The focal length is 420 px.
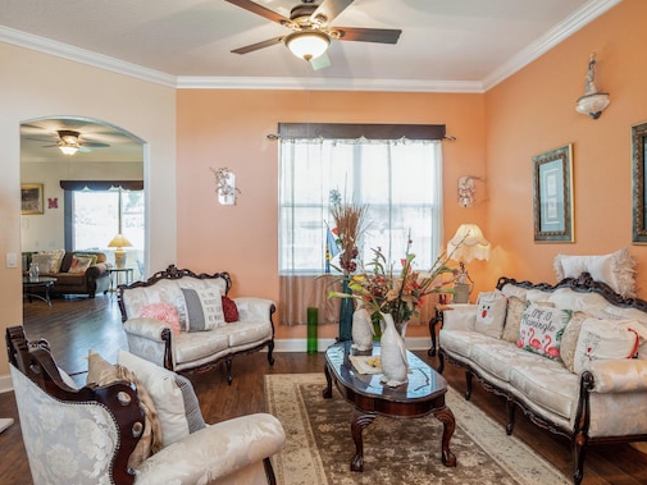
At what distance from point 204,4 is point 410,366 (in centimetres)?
299

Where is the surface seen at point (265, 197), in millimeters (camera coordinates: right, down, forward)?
(-657, -506, 4677)

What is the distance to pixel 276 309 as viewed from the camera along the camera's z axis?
14.6 feet

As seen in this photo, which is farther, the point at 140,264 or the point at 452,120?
the point at 140,264

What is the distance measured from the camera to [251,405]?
3.28 meters

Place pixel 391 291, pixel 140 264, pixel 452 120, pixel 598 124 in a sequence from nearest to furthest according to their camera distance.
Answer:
1. pixel 391 291
2. pixel 598 124
3. pixel 452 120
4. pixel 140 264

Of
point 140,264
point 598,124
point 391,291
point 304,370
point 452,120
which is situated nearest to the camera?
point 391,291

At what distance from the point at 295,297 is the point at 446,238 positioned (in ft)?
6.07

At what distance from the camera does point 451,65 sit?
14.4 ft

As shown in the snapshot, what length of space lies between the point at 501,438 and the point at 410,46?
326cm

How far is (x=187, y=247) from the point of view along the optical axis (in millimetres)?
4567

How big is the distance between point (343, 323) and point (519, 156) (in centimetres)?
244

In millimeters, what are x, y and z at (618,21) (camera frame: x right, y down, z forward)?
(2090, -1584, 3137)

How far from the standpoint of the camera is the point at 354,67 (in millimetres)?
4296

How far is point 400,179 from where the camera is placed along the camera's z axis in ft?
15.8

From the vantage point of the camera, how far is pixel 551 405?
2478 mm

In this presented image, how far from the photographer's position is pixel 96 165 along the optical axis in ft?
29.0

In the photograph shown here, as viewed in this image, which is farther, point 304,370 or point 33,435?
point 304,370

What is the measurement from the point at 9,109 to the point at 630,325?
4828 mm

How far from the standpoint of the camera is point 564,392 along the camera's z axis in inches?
96.5

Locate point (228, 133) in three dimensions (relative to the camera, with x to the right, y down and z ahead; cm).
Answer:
(-107, -122, 461)

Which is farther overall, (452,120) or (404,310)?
(452,120)

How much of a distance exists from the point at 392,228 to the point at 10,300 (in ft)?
12.4
